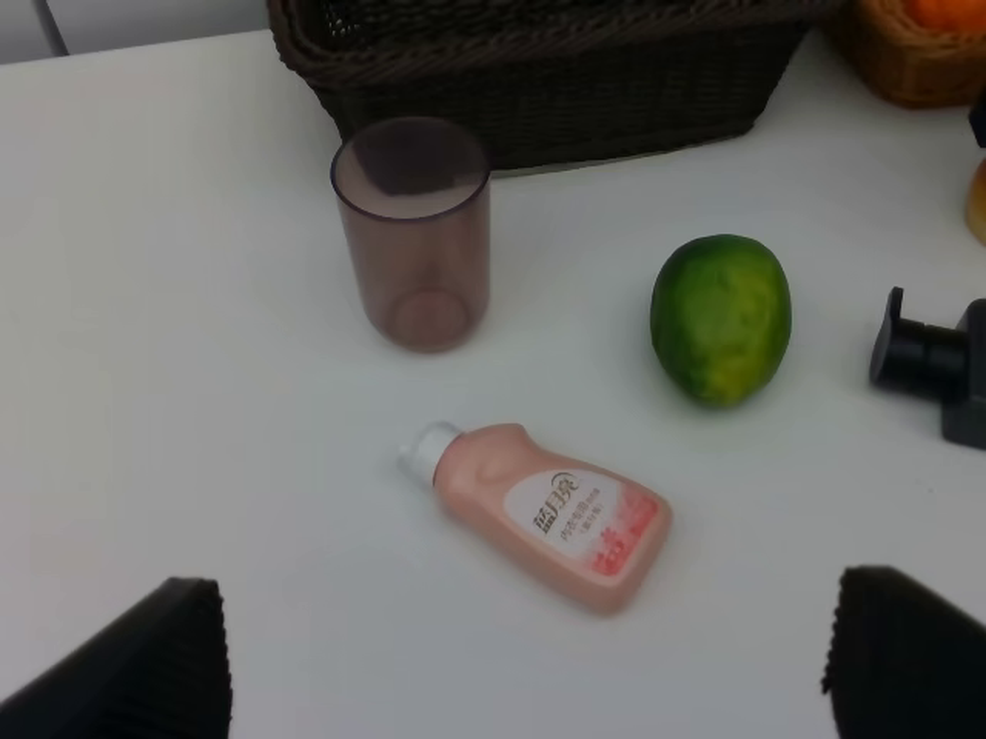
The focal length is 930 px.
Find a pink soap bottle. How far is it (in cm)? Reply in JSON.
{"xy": [573, 522], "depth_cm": 37.4}
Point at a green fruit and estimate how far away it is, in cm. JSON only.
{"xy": [720, 304], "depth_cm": 41.0}
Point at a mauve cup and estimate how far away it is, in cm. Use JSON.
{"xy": [412, 176], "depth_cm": 43.4}
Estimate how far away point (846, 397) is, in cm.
45.0
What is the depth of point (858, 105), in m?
0.578
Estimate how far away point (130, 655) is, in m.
0.098
